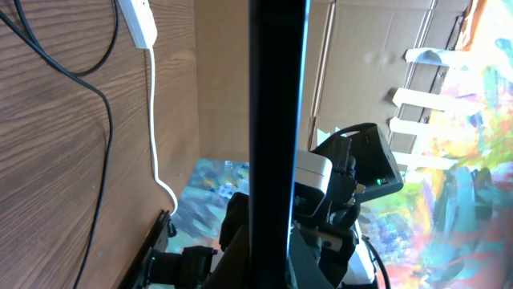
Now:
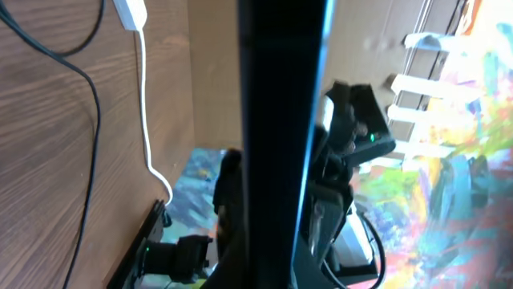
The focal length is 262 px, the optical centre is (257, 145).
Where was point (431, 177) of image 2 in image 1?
[434, 189]
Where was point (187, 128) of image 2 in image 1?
[193, 139]
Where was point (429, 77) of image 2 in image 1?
[430, 90]
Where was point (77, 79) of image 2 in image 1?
[92, 96]
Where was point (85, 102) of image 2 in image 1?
[99, 117]
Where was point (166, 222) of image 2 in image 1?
[171, 232]
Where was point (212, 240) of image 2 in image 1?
[217, 252]
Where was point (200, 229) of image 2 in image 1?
[204, 238]
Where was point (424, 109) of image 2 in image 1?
[426, 122]
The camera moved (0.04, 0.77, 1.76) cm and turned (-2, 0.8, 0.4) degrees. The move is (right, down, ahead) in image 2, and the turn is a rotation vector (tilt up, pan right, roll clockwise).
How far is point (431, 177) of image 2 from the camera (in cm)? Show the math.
In image 1: (434, 189)
Lens distortion: small
Without the rotation = (434, 189) rotated by (2, -0.8, -0.4) degrees = (428, 178)
Parallax in x = 428 - 431 = -3 px, too small to triangulate
Estimated depth ≈ 111.6 cm
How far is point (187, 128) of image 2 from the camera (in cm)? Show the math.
In image 1: (193, 139)
Lens distortion: small
Without the rotation = (193, 139) rotated by (2, -0.8, -0.4) degrees = (189, 130)
Parallax in x = 189 - 187 = 2 px, too small to triangulate
Estimated depth ≈ 91.7 cm
